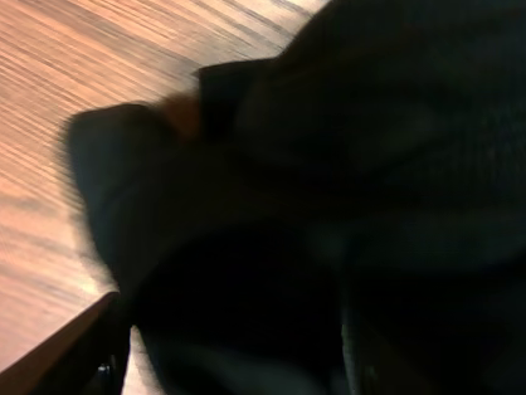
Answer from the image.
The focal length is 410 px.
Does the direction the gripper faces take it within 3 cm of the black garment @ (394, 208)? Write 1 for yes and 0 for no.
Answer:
0
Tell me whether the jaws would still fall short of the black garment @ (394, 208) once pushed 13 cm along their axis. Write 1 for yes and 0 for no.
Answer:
0
